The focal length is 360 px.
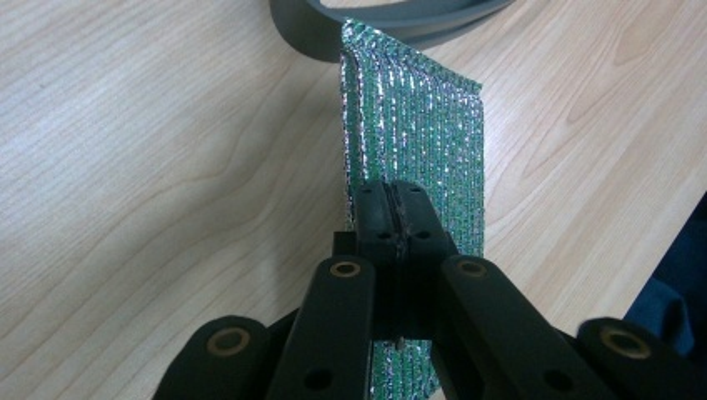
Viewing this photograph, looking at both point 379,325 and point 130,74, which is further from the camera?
point 130,74

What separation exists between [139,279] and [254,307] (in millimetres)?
50

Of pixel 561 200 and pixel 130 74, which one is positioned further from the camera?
pixel 561 200

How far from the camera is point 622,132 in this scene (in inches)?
9.40

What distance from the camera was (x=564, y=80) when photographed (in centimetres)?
22.3

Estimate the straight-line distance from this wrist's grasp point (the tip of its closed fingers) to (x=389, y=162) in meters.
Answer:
0.029

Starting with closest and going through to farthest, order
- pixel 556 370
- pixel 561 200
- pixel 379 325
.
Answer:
pixel 556 370 → pixel 379 325 → pixel 561 200

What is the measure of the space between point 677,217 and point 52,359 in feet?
1.217

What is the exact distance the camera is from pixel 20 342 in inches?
5.48

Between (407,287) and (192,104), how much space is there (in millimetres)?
128

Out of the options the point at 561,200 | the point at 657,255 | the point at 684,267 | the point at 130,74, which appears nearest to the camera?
the point at 130,74

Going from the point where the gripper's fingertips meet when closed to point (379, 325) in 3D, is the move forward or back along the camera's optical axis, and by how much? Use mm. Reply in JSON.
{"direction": "back", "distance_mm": 29}

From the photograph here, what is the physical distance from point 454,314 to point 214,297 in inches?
4.96

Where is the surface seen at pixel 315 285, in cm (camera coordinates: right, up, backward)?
(-0.7, -1.6, -6.9)

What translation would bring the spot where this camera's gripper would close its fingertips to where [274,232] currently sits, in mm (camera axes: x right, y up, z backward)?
(-47, -8, -56)

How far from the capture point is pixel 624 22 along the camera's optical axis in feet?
0.786

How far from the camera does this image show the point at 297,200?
0.172 m

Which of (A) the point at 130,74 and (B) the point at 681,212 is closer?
(A) the point at 130,74

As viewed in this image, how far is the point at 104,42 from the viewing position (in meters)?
0.148

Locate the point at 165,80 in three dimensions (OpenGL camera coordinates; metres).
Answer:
(-0.081, 0.051, -0.155)

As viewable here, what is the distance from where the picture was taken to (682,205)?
25.7 cm

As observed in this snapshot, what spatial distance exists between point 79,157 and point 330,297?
0.451 feet

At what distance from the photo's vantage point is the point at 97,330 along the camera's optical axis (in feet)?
0.482

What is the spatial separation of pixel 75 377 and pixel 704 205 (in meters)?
0.426

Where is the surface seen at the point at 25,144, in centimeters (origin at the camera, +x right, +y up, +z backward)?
(-12.7, 2.2, -14.0)

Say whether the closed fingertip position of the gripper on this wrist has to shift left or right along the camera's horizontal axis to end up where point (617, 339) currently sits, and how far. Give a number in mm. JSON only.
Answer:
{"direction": "right", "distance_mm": 33}

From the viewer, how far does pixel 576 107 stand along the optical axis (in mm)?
226
